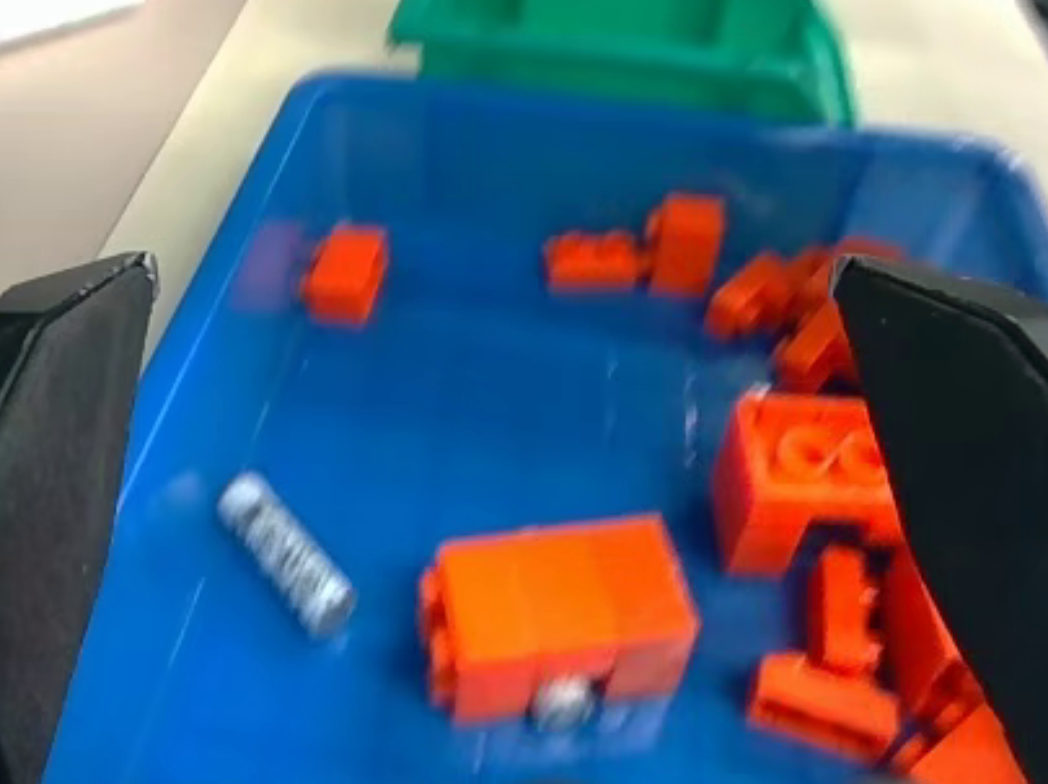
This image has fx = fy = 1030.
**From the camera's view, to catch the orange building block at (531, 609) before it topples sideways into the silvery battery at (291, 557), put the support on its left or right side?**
left

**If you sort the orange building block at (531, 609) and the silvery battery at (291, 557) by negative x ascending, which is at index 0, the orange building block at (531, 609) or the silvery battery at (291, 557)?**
the orange building block

